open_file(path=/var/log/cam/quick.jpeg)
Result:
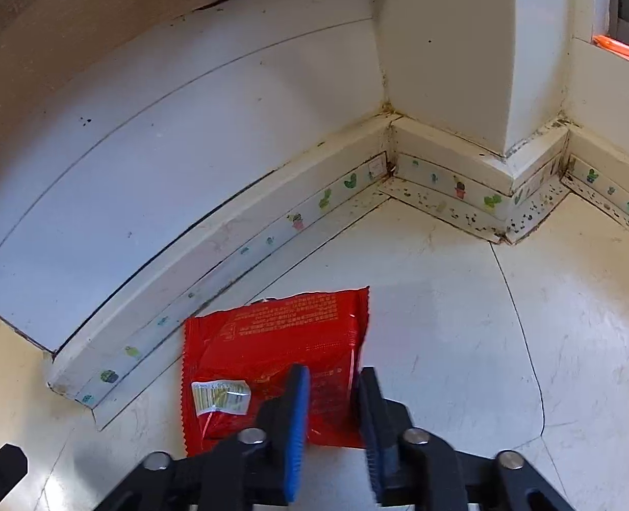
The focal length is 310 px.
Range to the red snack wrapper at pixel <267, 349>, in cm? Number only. 11.3
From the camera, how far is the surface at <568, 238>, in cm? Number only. 12.4
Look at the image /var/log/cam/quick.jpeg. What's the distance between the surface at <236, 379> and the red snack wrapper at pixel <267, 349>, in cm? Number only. 1.6
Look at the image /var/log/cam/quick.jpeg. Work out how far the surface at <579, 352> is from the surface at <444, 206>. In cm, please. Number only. 9.8
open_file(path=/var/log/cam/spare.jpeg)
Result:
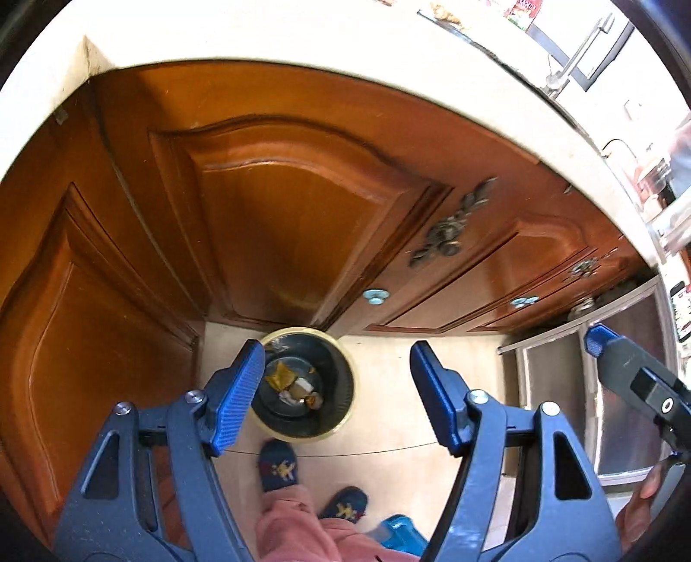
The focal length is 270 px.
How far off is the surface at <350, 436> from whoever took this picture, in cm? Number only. 67.9
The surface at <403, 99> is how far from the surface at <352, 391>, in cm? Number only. 53.5
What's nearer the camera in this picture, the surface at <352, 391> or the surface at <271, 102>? surface at <271, 102>
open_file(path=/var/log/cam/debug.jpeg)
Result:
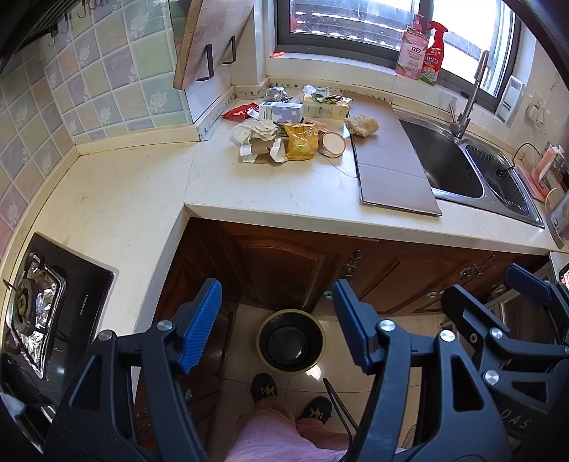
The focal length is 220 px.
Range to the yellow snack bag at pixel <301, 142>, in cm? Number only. 37.9
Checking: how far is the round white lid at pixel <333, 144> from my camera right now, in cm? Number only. 40.1
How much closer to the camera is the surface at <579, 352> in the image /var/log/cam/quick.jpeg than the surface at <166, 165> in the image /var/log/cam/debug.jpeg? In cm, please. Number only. 31.9
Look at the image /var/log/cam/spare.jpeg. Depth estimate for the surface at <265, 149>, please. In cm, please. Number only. 17.3
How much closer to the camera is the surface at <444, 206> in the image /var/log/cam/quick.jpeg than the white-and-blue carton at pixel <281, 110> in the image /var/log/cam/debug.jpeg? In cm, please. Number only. 24.3
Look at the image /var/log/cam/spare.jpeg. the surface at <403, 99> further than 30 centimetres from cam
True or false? false
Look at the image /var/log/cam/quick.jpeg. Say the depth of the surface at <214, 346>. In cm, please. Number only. 11.8
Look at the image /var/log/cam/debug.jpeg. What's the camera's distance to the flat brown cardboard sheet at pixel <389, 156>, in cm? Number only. 41.3
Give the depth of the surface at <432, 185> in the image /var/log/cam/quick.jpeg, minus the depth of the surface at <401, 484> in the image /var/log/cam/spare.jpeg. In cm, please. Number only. -47.0
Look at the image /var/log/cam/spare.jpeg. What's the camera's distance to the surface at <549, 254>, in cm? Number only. 32.2
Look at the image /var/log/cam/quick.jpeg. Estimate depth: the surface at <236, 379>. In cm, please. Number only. 10.8
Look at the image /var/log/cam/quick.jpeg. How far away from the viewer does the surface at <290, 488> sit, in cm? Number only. 6.0
